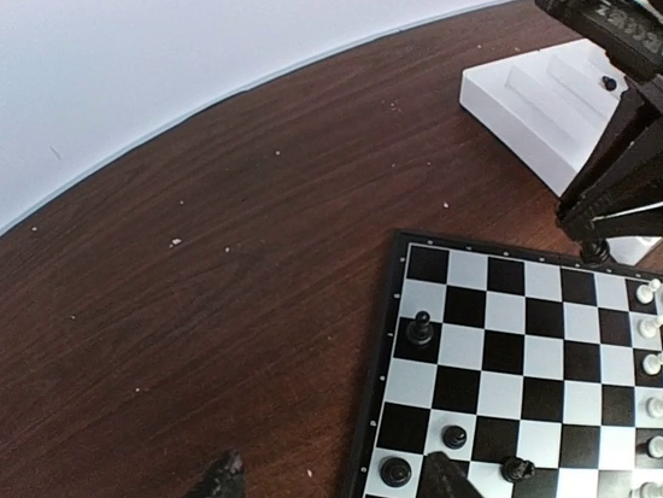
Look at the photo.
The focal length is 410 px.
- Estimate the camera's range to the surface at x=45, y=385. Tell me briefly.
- The depth is 11.6 inches.
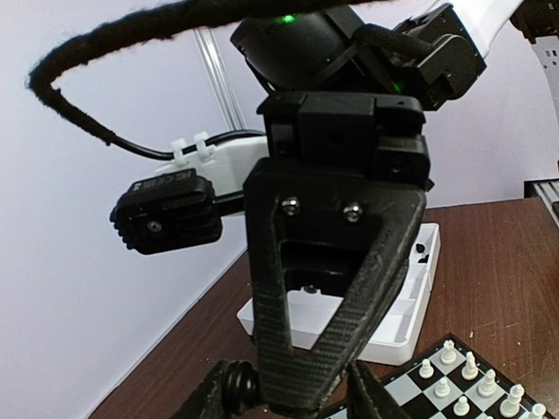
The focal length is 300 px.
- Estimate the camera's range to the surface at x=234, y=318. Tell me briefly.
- The depth is 20.3 inches.
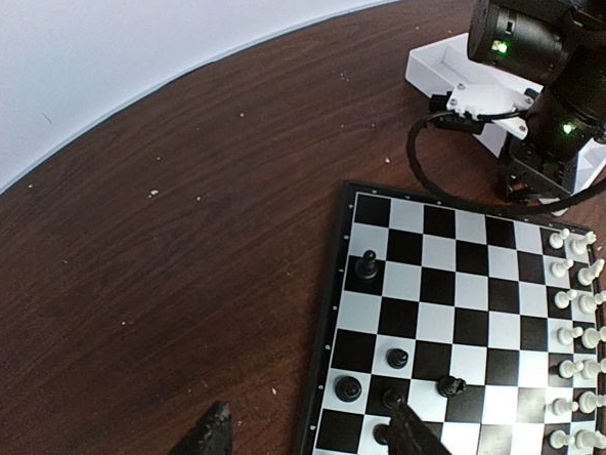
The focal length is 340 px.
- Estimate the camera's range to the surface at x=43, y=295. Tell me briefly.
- The depth is 11.7 inches.
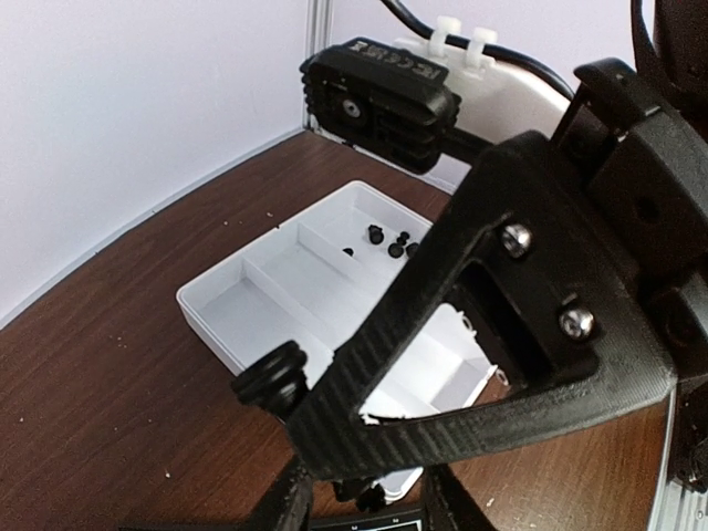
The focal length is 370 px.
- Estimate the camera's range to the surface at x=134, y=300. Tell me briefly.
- The depth is 14.2 inches.
